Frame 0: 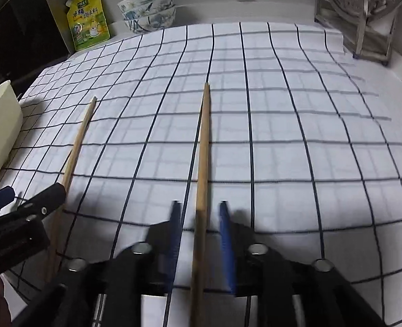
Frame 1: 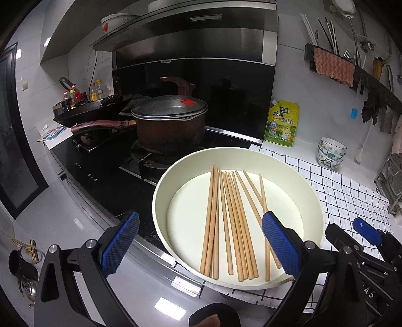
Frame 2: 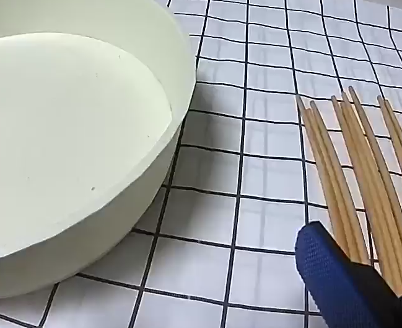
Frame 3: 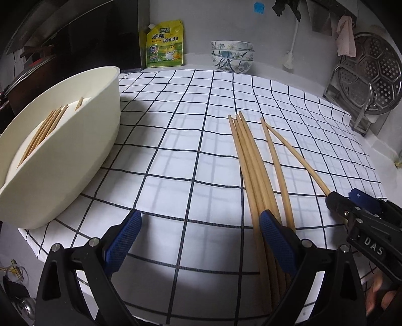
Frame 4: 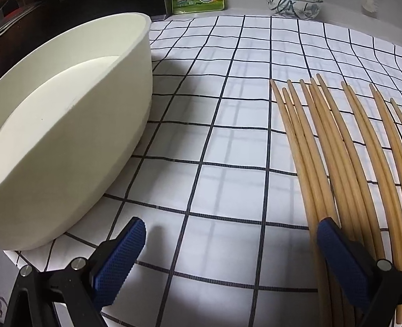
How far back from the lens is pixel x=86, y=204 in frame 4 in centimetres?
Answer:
12.4 centimeters
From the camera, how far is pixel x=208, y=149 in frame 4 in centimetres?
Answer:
16.0 centimeters
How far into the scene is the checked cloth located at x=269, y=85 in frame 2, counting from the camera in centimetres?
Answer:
33.5 centimeters
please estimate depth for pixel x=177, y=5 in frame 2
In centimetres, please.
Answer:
41.9 centimeters
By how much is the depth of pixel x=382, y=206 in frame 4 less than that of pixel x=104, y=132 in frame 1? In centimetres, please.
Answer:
44.1 centimeters
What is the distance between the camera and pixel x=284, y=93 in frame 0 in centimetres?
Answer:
20.4 centimeters
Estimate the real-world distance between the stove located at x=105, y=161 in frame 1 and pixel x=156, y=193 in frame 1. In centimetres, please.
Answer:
32.4 centimeters
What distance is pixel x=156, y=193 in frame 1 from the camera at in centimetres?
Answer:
22.3 centimeters
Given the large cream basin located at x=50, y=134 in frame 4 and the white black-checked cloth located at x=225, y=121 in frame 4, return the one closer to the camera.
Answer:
the large cream basin
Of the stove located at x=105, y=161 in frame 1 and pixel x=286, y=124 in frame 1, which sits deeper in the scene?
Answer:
pixel x=286, y=124 in frame 1
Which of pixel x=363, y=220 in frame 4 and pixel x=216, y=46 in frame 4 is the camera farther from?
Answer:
pixel x=216, y=46 in frame 4
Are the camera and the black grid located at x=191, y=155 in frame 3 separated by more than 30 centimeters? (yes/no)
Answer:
no
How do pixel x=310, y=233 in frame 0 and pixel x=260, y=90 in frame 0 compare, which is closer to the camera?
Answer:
pixel x=310, y=233 in frame 0
